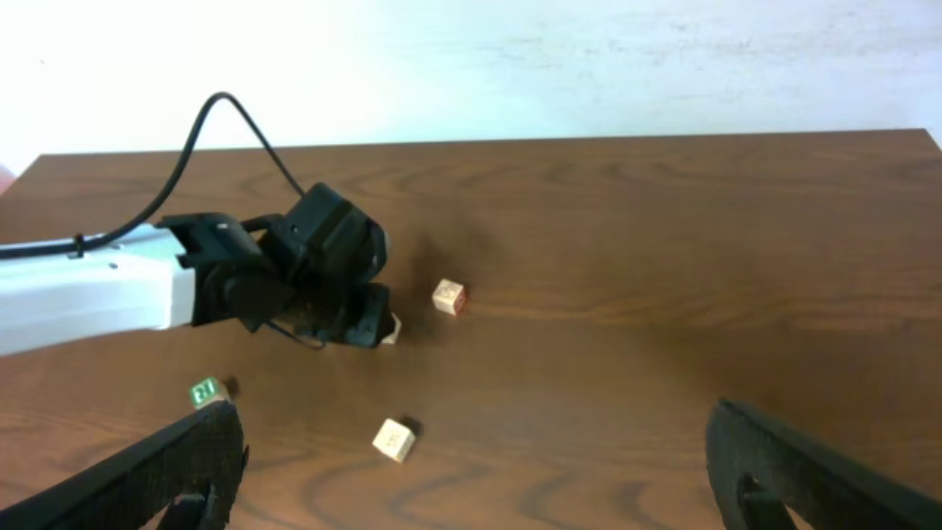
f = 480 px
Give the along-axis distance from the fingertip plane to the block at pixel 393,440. For the fingertips to be even with the block at pixel 393,440, the arm must advance 30.8 cm.
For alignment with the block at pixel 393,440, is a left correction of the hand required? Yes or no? yes
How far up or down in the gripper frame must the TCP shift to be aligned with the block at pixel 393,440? The gripper's vertical error to the block at pixel 393,440, expressed in its own frame, is 30.9 cm down.
